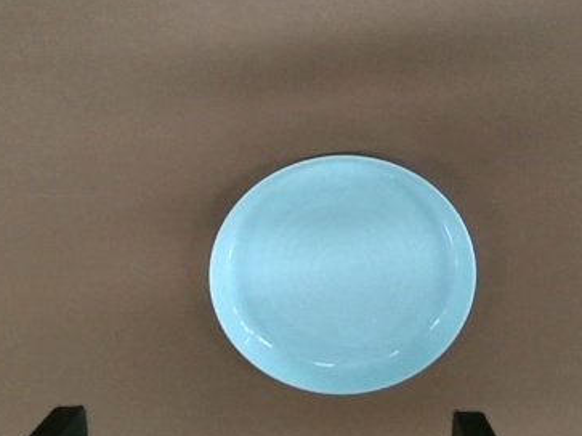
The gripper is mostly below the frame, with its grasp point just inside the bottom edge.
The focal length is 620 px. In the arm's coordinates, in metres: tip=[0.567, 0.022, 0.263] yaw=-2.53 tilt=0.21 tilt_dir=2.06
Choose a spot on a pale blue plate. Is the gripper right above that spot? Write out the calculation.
Pale blue plate: pixel (342, 263)
Where the gripper would land: (306, 166)
Error right in the image ≈ 0.024 m
Error up in the image ≈ -0.072 m
Image right, in the arm's axes = (cos(yaw), sin(yaw)) = (cos(-2.53), sin(-2.53)) = (-0.819, -0.574)
Image up, in the arm's axes = (-sin(yaw), cos(yaw)) = (0.574, -0.819)
Move = error right · image right + error up · image up = 0.024 · (-0.819, -0.574) + (-0.072) · (0.574, -0.819) = (-0.061, 0.045) m
New position = tip + move = (0.567, 0.022) + (-0.061, 0.045) = (0.506, 0.067) m
Distance to move = √((-0.061)² + 0.045²) = 0.076 m
Lined up (within 0.02 m)? 0.076 ≥ 0.02, so no
